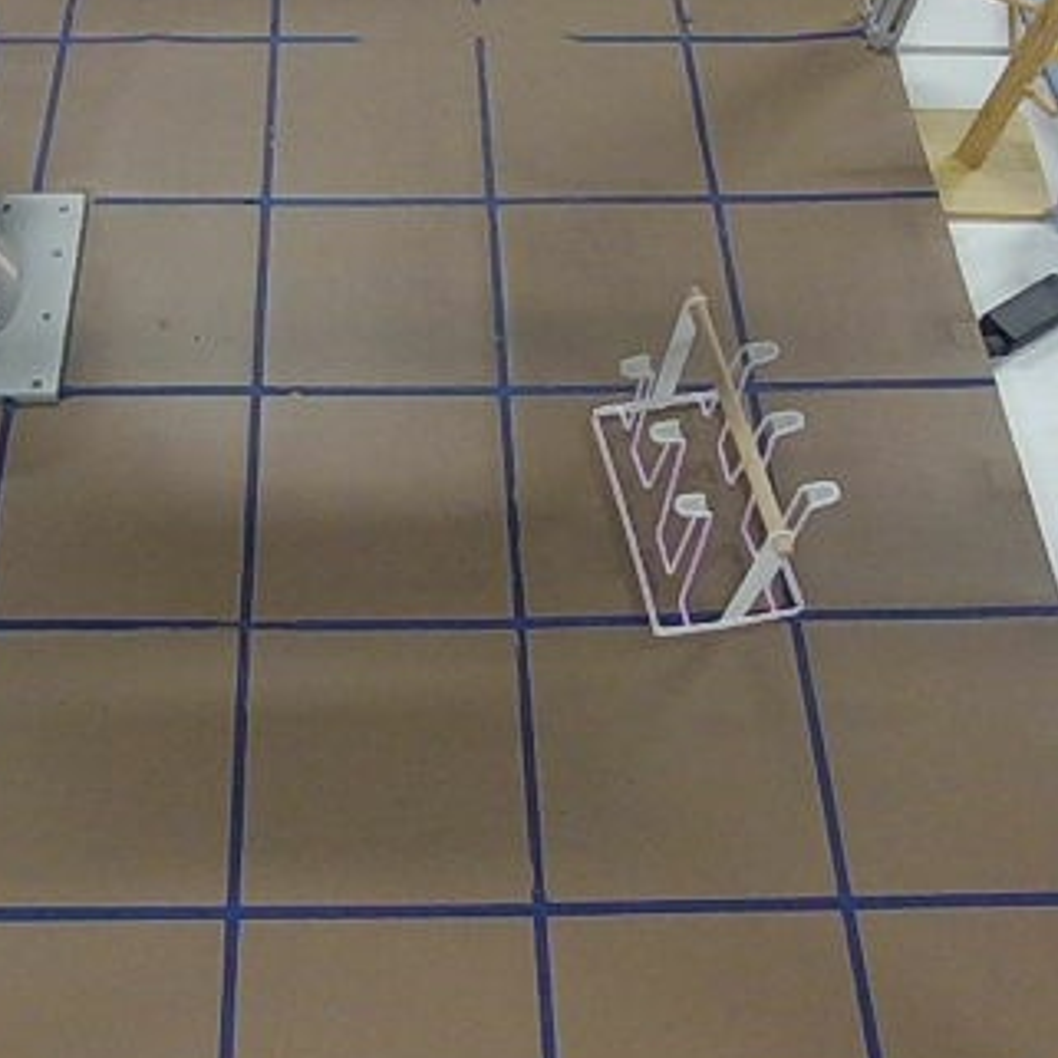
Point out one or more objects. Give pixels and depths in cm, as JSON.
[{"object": "wooden mug tree stand", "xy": [990, 156], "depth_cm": 139.6}, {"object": "black power adapter", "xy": [1026, 314], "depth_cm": 128.7}, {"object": "white wire cup rack", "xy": [690, 446], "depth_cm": 114.6}]
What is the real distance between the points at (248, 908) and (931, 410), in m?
0.78
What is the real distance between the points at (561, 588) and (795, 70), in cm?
71.7
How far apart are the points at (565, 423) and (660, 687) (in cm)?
26.8
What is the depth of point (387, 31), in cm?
142.9
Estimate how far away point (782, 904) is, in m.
0.94
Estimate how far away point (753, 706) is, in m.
1.02
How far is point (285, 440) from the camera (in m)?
1.15
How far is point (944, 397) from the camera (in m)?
1.17
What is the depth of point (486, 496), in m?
1.12
